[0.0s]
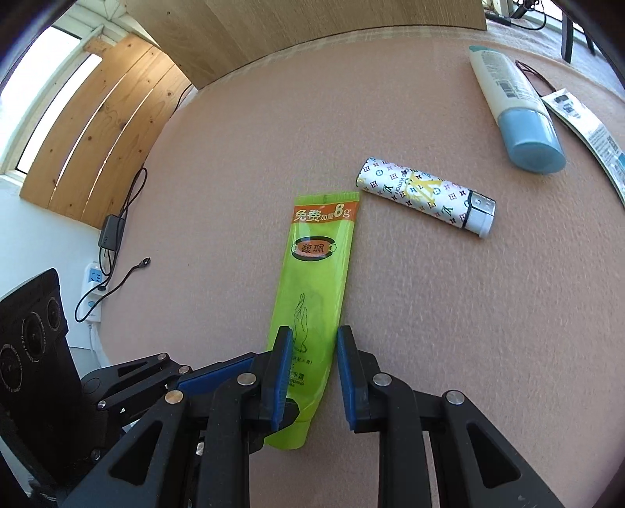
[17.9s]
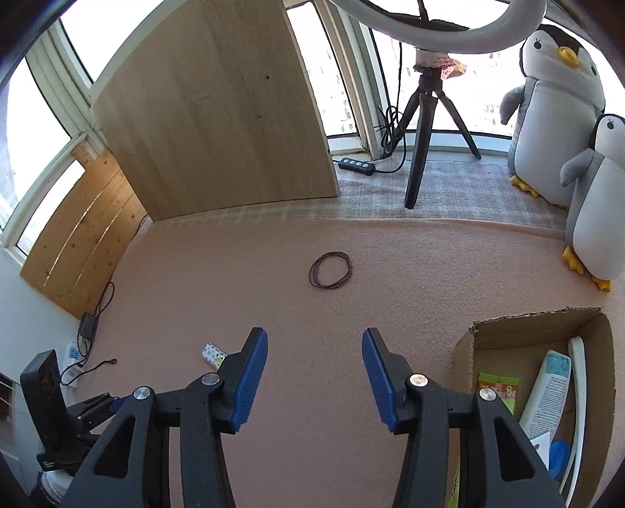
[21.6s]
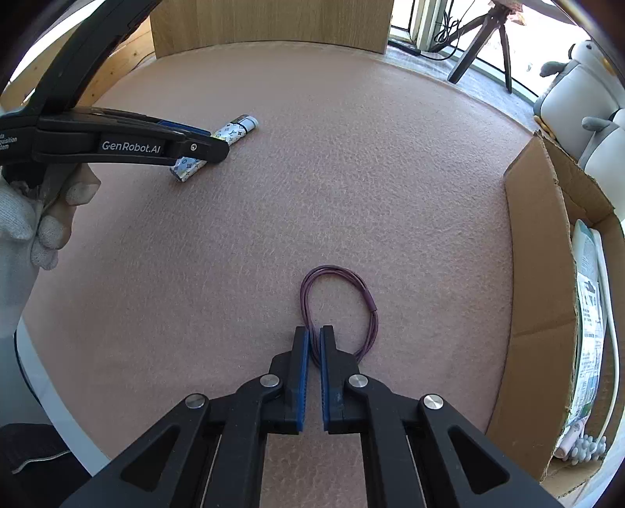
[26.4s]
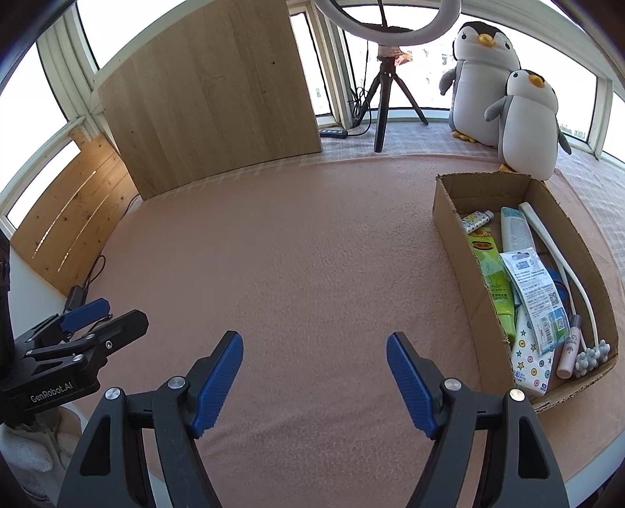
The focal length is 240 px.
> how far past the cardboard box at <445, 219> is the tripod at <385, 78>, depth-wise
Approximately 96 millimetres.
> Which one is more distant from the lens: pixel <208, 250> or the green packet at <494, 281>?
Pixel <208, 250>.
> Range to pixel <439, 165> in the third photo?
Approximately 166 millimetres.
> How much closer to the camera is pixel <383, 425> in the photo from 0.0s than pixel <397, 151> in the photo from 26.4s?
335 millimetres.
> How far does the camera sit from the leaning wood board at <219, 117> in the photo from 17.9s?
Approximately 303 millimetres.
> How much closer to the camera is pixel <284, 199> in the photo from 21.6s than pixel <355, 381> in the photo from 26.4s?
45 millimetres.
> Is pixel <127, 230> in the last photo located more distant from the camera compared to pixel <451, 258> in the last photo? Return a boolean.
True
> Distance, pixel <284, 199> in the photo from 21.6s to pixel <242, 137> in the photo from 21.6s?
Approximately 82 millimetres.
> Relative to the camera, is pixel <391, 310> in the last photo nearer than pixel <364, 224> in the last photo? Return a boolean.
True
